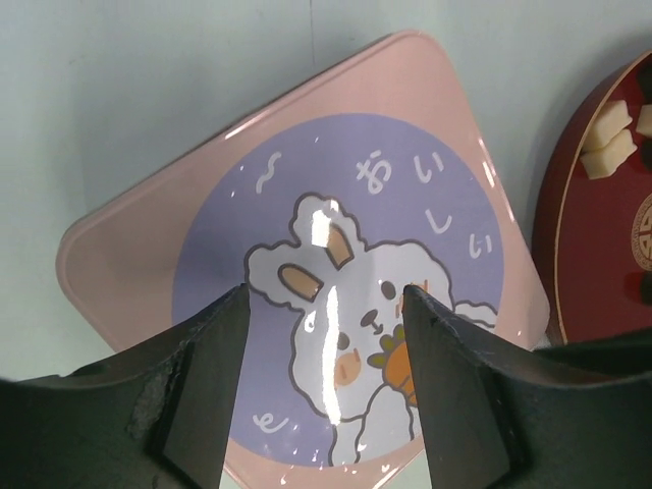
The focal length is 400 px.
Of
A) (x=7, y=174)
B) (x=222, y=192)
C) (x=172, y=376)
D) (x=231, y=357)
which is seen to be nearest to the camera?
(x=172, y=376)

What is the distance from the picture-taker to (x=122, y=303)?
14.2 cm

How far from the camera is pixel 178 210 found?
143mm

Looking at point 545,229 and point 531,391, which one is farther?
point 545,229

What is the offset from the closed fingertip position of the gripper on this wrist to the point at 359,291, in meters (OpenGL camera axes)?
(0.015, -0.002, -0.026)

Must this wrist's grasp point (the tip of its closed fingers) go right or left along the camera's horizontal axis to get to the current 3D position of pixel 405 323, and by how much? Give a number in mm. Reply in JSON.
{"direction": "right", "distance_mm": 29}

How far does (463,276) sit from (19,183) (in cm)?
20.7

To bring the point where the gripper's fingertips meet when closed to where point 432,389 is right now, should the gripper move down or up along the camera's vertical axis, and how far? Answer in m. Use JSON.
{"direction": "down", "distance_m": 0.021}

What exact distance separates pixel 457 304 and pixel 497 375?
0.445 ft

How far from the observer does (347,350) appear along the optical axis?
17.8 cm

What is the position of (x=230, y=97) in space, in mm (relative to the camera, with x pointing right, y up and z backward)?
(-50, 76, -199)

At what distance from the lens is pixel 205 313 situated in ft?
0.37

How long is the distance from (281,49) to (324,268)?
0.12 m

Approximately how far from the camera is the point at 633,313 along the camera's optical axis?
33.8cm

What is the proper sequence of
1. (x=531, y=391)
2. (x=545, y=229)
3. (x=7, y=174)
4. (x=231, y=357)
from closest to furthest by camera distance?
(x=531, y=391) → (x=231, y=357) → (x=7, y=174) → (x=545, y=229)

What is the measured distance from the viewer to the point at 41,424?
4.8 cm

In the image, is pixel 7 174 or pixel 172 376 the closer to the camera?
pixel 172 376

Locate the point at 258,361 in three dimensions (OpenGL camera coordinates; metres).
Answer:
(-0.029, -0.047, -0.163)

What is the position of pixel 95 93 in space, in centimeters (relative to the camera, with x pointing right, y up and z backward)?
(-10.6, 7.0, -17.8)

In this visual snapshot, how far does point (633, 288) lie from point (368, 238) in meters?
0.29

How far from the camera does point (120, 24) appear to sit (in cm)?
17.8

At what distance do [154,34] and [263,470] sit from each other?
203 mm

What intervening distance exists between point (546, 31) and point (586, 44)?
0.04 meters

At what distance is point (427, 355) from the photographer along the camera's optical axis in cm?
11.2

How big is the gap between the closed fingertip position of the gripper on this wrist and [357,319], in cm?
3.5

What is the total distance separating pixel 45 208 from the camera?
177 mm

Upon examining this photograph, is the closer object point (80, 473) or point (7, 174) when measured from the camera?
point (80, 473)
